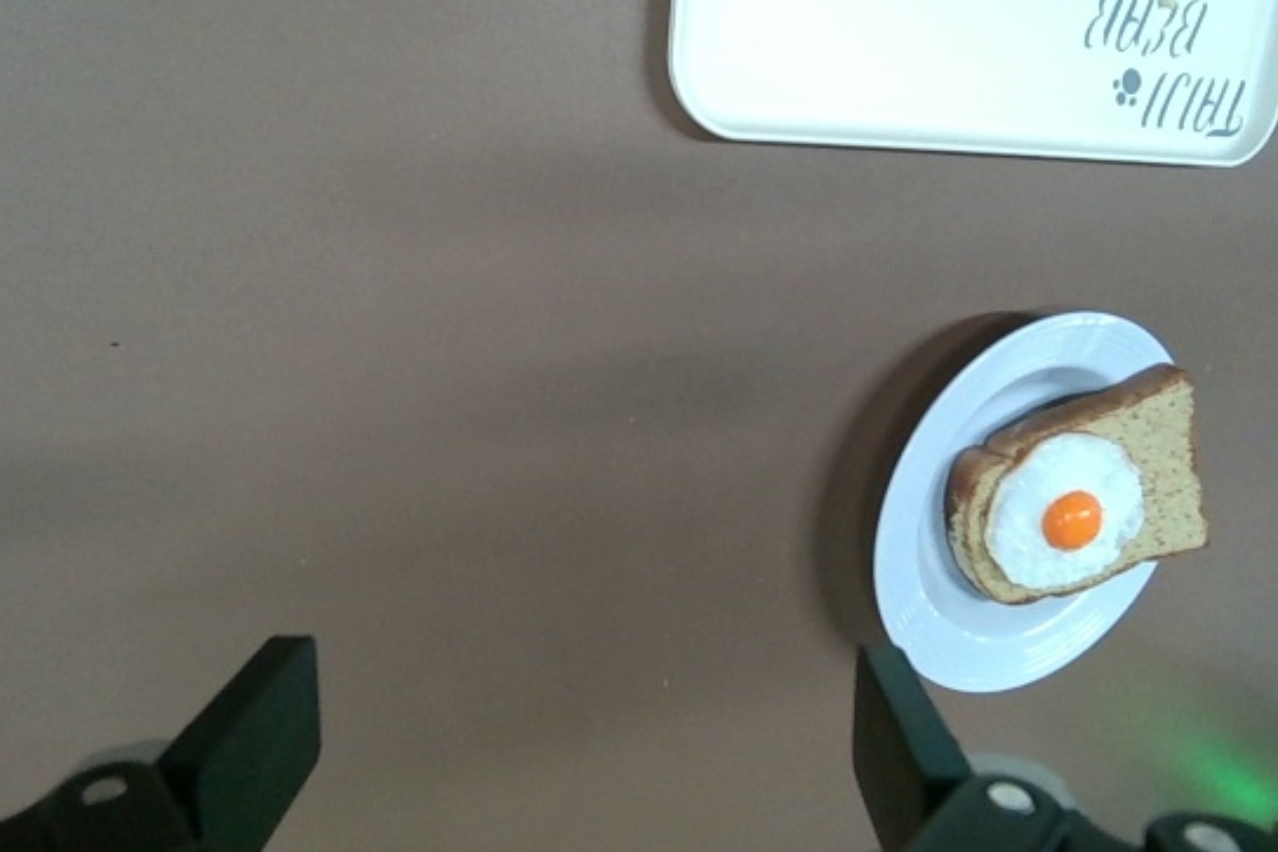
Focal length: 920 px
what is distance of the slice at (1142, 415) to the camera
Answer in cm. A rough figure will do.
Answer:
Approximately 48 centimeters.
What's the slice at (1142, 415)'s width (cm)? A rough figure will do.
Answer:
About 14 centimeters across.
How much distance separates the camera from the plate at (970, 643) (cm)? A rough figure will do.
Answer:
The depth is 50 centimeters.
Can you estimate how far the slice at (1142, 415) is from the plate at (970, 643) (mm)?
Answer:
It's about 154 millimeters.
